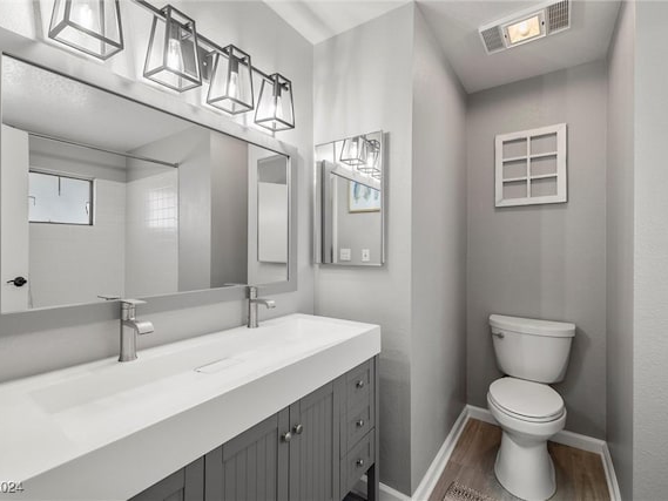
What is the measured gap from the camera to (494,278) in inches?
97.0

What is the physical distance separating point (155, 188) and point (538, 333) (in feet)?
7.23

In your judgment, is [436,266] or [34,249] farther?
[436,266]

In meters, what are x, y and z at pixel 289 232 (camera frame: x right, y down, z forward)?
(-0.23, -0.09, 1.78)

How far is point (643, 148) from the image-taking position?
1389 millimetres

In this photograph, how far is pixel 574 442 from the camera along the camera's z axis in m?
2.21

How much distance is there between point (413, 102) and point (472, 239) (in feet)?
4.20

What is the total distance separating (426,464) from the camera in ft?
6.03

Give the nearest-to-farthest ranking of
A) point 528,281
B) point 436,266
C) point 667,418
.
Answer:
point 667,418 → point 436,266 → point 528,281

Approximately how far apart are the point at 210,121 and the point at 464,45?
1.52m

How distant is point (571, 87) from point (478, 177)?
2.49 ft

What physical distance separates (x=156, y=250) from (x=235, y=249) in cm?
35

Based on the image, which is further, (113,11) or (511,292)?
(511,292)

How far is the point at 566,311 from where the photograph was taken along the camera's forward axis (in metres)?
2.23

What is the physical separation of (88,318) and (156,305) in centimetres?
21

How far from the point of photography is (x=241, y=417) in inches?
33.9

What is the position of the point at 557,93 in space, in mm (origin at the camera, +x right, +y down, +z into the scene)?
(1460, -1030, 2254)

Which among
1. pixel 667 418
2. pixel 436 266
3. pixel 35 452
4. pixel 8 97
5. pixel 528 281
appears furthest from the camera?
pixel 528 281

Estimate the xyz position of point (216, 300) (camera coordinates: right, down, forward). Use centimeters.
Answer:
(-48, 21, 141)

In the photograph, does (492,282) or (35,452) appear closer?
(35,452)

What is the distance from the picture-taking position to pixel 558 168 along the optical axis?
2233 millimetres

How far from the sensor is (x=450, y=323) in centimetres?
219

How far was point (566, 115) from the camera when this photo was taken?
223cm
